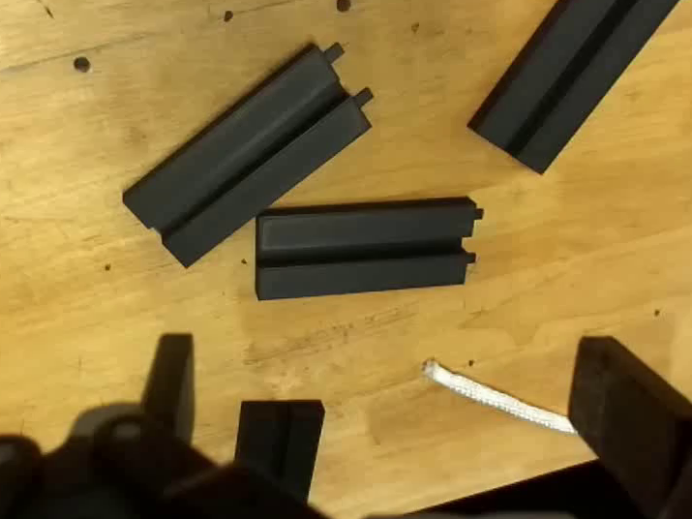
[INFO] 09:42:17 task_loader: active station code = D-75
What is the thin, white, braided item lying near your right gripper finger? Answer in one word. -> Rope
Guess how far the table at x=17, y=307 is from the lens. -> approx. 45.7 cm
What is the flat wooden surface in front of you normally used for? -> It is normally used for setting things down and working on them.
How far away from the viewer does pixel x=226, y=8 sit? -> approx. 40.9 cm
Between pixel x=28, y=64 and pixel x=591, y=36, what's closest to the camera? -> pixel x=28, y=64
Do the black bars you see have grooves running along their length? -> Yes, they have lengthwise grooves.
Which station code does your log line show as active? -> The active station code is D-75.
